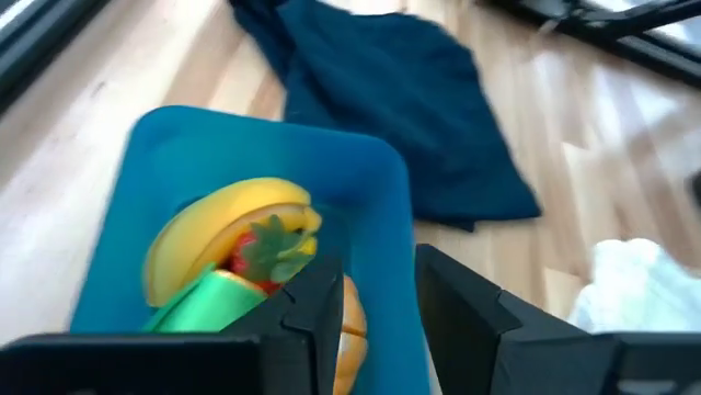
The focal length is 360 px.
1. Suppose the robot wants the yellow banana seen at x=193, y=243 to leave its view as fast as possible. Should it rotate the camera left or right?
Options: right | left
right
2. If you covered the half of the photo that doesn't show the yellow banana, which half would stay visible, right or left?
Options: left | right
left
